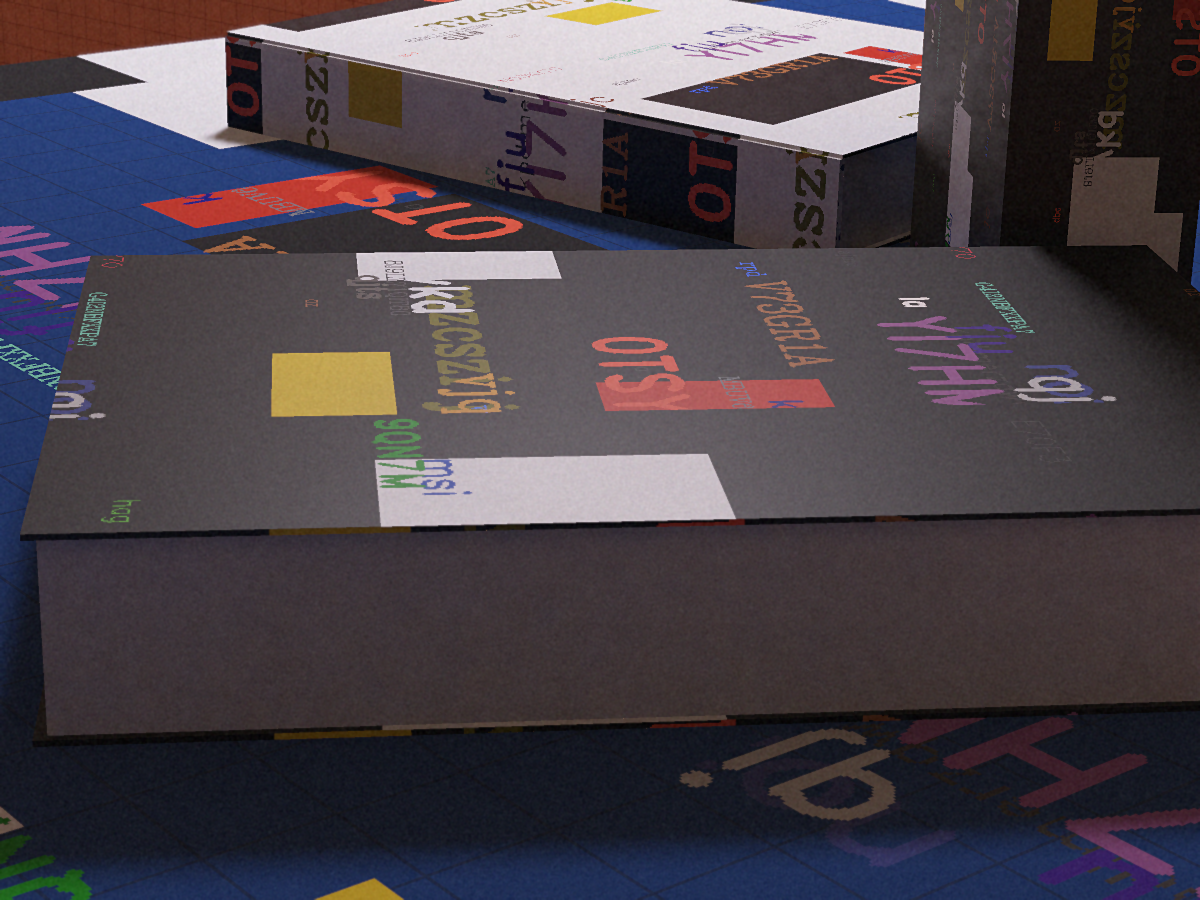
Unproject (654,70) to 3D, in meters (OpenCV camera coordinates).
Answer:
(0.014, -0.100, 0.686)

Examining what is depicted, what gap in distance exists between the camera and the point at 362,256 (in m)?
0.493

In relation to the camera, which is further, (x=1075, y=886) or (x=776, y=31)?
(x=776, y=31)

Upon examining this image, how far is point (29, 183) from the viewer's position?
667mm

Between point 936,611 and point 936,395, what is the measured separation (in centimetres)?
5.4

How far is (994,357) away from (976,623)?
74 mm

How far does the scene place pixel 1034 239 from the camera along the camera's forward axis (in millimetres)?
530

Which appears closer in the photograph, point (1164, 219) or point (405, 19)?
point (1164, 219)

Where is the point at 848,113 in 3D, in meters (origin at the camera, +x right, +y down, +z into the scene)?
(0.062, -0.083, 0.644)

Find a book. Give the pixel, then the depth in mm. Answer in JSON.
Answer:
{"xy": [611, 108], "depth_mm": 643}

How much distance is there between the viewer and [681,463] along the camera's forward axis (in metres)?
0.392

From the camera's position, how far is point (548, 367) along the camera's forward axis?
0.433 m

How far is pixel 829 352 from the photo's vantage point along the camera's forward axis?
1.457 ft

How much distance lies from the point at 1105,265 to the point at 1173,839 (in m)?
0.171

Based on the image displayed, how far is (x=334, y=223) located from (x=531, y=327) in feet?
0.639

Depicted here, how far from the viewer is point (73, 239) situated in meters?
0.619

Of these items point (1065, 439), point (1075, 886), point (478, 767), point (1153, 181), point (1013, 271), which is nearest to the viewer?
point (1075, 886)

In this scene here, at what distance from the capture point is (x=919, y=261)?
0.498 meters
